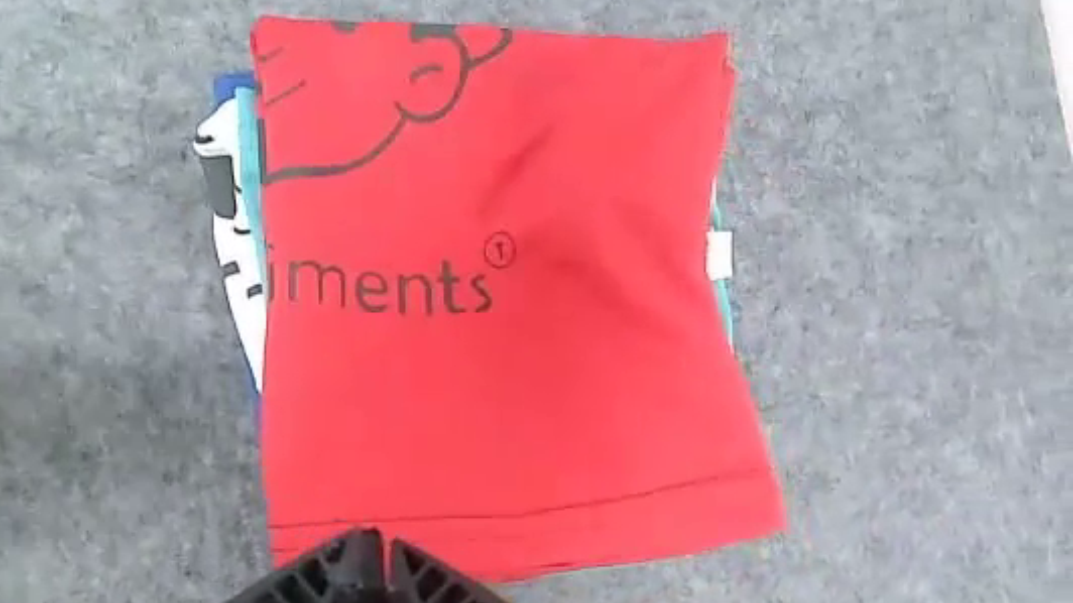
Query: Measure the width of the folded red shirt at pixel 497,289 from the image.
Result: 136 millimeters
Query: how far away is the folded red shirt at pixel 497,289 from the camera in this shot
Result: 276 millimeters
